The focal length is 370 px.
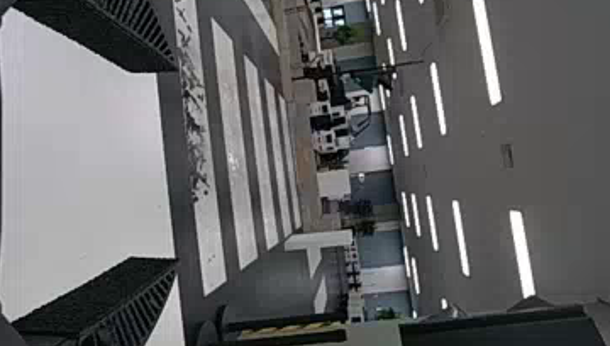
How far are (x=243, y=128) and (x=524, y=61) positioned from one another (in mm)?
2715

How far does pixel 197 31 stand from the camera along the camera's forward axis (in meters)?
2.896

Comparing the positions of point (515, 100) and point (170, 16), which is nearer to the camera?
point (170, 16)

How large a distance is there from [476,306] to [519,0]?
14.697ft

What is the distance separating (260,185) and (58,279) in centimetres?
373.0

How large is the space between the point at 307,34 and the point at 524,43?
730.0 cm

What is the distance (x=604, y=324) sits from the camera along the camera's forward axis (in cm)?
227.2

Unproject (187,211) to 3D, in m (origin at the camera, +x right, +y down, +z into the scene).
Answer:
(-0.742, 0.240, 2.336)

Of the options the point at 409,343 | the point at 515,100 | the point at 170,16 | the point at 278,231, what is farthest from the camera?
the point at 278,231

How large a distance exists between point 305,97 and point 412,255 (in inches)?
298.21

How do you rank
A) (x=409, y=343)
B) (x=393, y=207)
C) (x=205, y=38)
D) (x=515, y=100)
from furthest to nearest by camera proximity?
(x=393, y=207) → (x=515, y=100) → (x=205, y=38) → (x=409, y=343)

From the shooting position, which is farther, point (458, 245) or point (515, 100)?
point (458, 245)

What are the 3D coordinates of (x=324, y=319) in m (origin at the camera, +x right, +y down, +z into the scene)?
(0.135, 1.010, 2.555)

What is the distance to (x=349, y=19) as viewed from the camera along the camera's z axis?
13.399m

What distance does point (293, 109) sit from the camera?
7.178m

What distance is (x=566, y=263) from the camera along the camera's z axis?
300.1cm

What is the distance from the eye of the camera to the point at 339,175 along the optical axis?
8.982 meters

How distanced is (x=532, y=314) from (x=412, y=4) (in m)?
7.045

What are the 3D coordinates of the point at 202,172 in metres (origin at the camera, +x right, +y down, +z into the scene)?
(-0.733, -0.007, 2.646)

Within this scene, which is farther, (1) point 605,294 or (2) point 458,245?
(2) point 458,245

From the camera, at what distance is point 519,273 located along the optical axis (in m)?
3.988

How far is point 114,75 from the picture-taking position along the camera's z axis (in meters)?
0.551

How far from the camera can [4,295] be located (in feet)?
1.123
